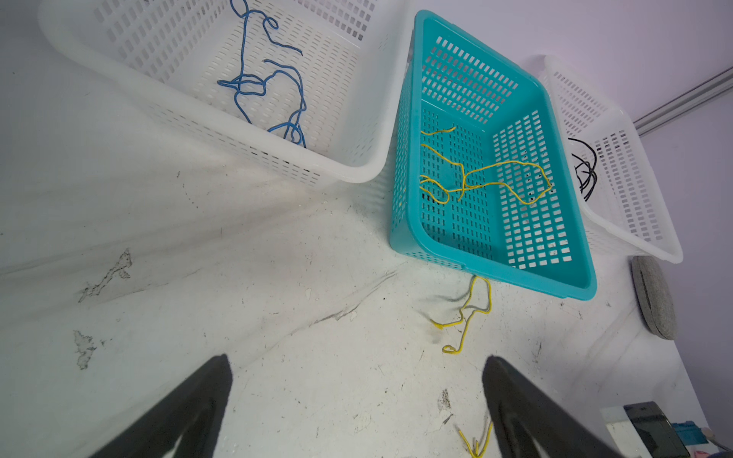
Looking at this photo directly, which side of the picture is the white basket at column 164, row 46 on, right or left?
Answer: Left.
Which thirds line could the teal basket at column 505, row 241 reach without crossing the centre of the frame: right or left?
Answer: Right.
